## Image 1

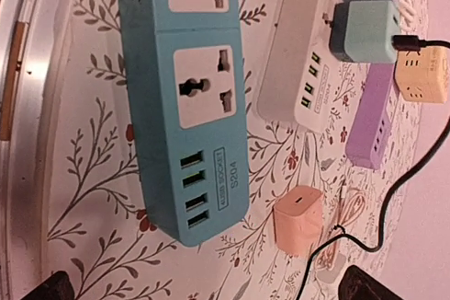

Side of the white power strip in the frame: right.
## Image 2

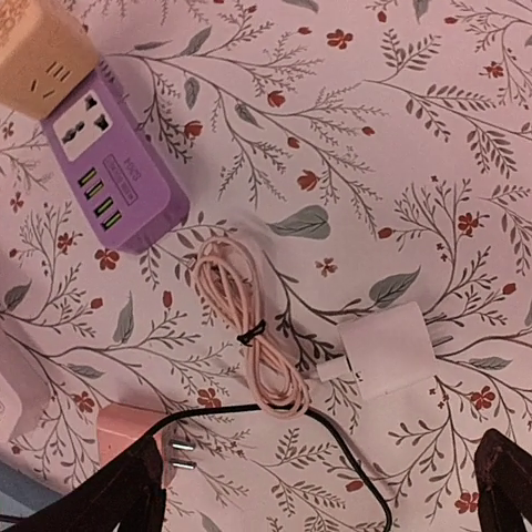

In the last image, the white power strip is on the left.
